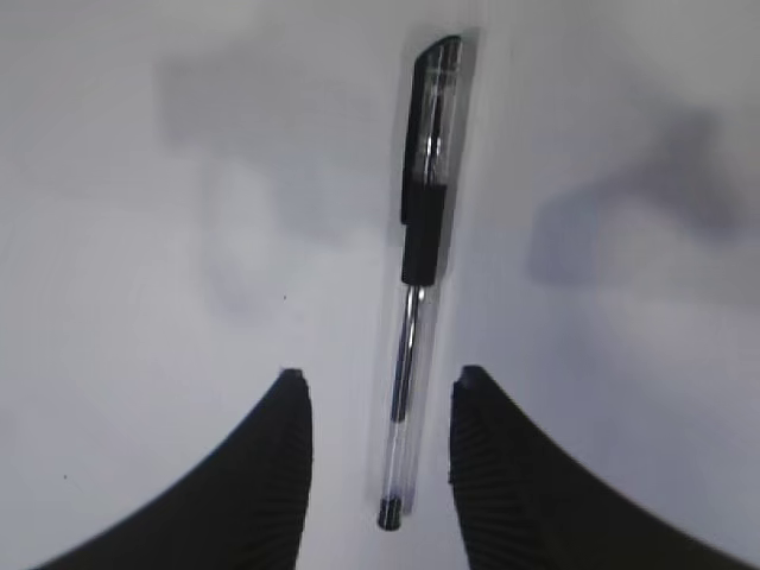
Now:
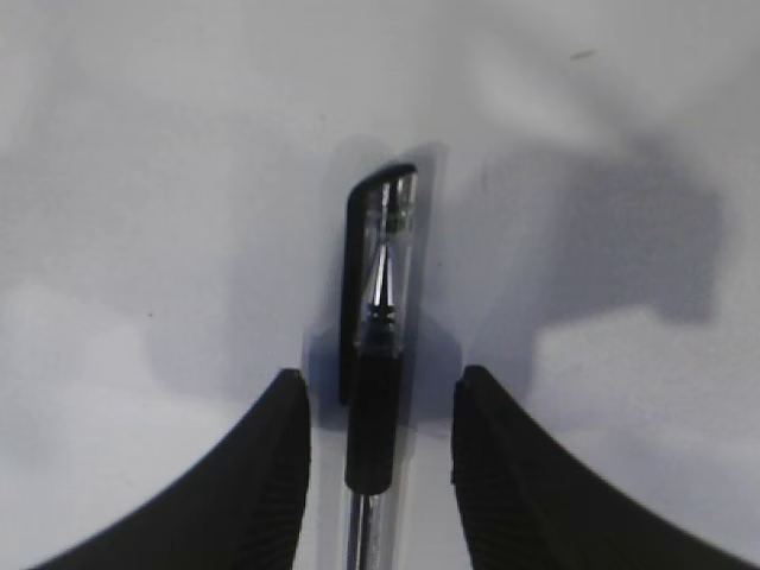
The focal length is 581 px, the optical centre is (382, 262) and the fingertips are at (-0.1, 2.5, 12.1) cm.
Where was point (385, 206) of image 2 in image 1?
[439, 65]
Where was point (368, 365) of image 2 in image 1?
[421, 187]
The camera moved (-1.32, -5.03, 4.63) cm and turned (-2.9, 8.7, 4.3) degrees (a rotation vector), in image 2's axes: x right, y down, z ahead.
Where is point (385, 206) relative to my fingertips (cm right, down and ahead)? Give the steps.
In image 1: (439, 65)
Lens distortion: small
Without the rotation = (439, 65) rotated by (2.9, -8.7, -4.3) degrees = (335, 31)
Disparity in y = 31 - 206 = -175 px
Pixels from centre = 31 - 262 = -231 px
Depth = (focal length · move down - pixels from centre · move ahead) / disparity = (581 · (-5.03) - (-231) · 4.63) / (-175) = (-2922.43 - (-1069.53)) / (-175) = -1852.9 / (-175) = 10.6 cm
Right of the camera = (x - centre x) · depth / focal length = (385 - 382) · 10.6 / 581 = 0.1 cm
Down from the camera = (y - centre y) · depth / focal length = (206 - 262) · 10.6 / 581 = -1.0 cm
Offset = (right, down, depth) - fingertips = (0.1, -1.0, 10.6) - (-0.1, 2.5, 12.1) = (0.2, -3.5, -1.5) cm
Would the fingertips close on that exact spot? no
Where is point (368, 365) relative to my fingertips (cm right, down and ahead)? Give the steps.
In image 1: (421, 187)
Lens distortion: small
Without the rotation = (421, 187) rotated by (2.9, -8.7, -4.3) degrees = (326, 157)
Disparity in y = 157 - 365 = -208 px
Pixels from centre = 157 - 262 = -105 px
Depth = (focal length · move down - pixels from centre · move ahead) / disparity = (581 · (-5.03) - (-105) · 4.63) / (-208) = (-2922.43 - (-486.15)) / (-208) = -2436.28 / (-208) = 11.7 cm
Right of the camera = (x - centre x) · depth / focal length = (368 - 382) · 11.7 / 581 = -0.3 cm
Down from the camera = (y - centre y) · depth / focal length = (365 - 262) · 11.7 / 581 = 2.1 cm
Offset = (right, down, depth) - fingertips = (-0.3, 2.1, 11.7) - (-0.1, 2.5, 12.1) = (-0.2, -0.4, -0.4) cm
Would the fingertips close on that exact spot? yes
